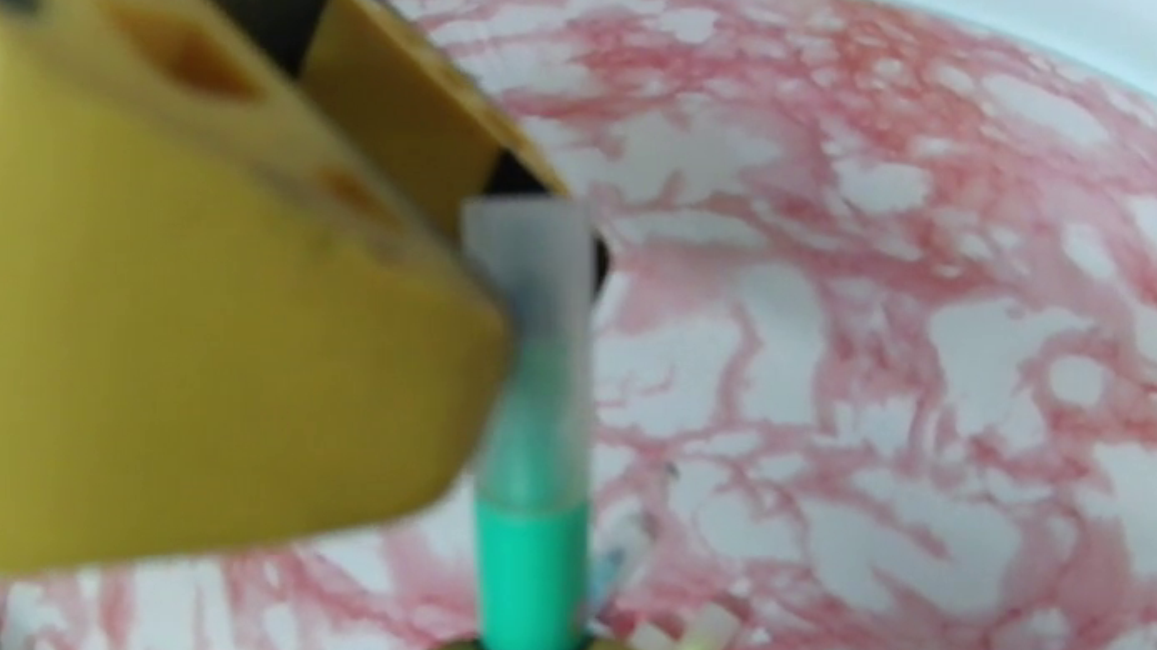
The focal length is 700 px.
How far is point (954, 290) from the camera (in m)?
0.262
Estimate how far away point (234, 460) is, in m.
0.034
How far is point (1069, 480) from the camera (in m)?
0.202
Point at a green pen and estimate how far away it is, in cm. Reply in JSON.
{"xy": [530, 247], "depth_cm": 7.0}
